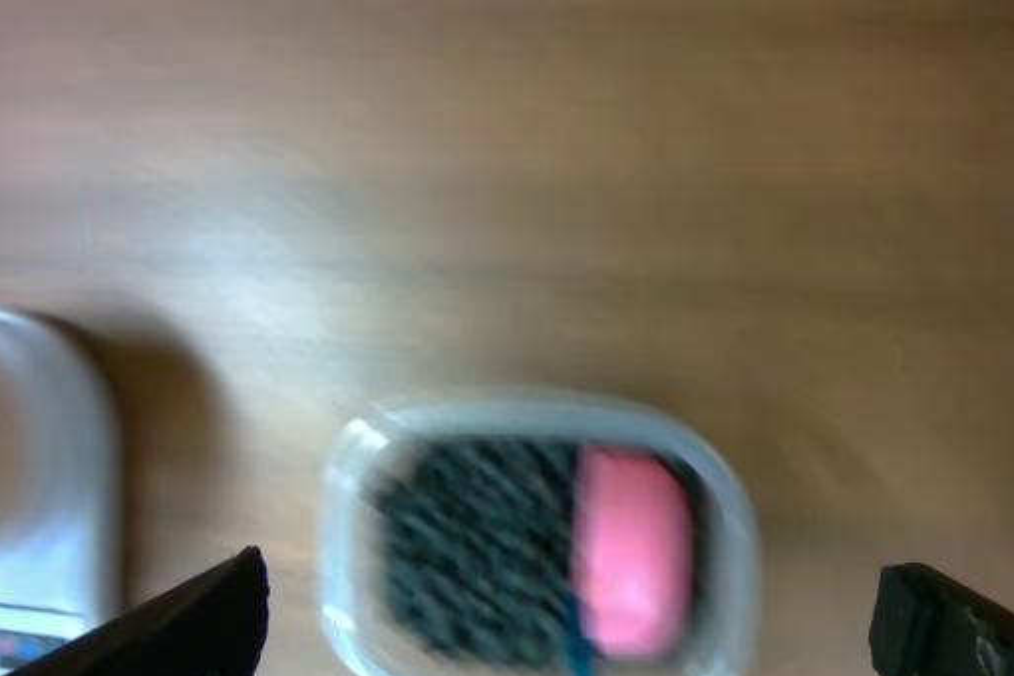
[request] which way does the pink scoop @ (x=633, y=525) need to move to get to the scale @ (x=36, y=500)? left or right?
[reply] left
[request] Is a gripper opening of 20 millimeters wide enough to fit around the pink scoop @ (x=633, y=525)?
[reply] no
[request] Would you say the scale @ (x=36, y=500) is farther from the viewer than the pink scoop @ (x=633, y=525), or closer to the viewer?
[reply] farther
